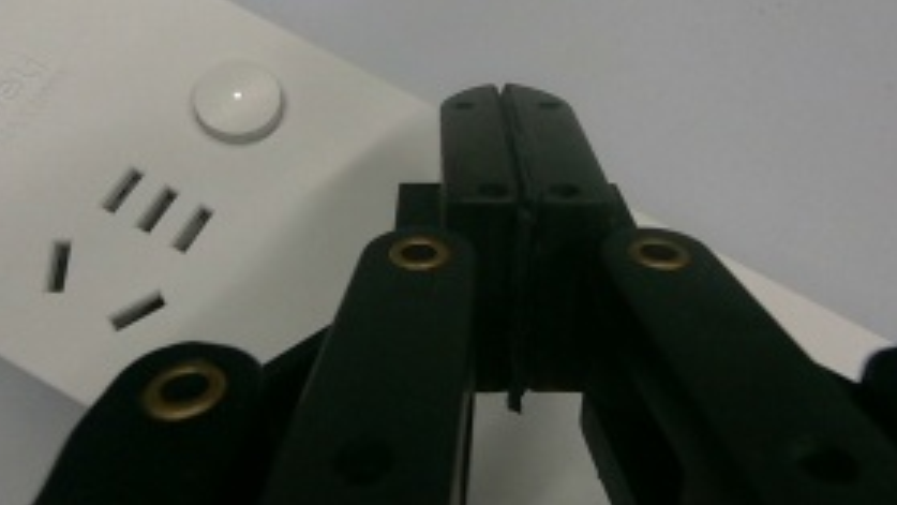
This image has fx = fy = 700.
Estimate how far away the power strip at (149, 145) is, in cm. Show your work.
Actual size: about 6.8 cm
Edge pixels: (22, 365), (232, 3)
Apparent size = sqrt((232 - 22)^2 + (365 - 3)^2) = 419 px
Depth = focal length * actual size / apparent size = 700 * 6.8 / 419 = 11.4 cm
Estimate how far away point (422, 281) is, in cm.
7.1
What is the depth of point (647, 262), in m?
0.075
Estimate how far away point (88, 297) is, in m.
0.102
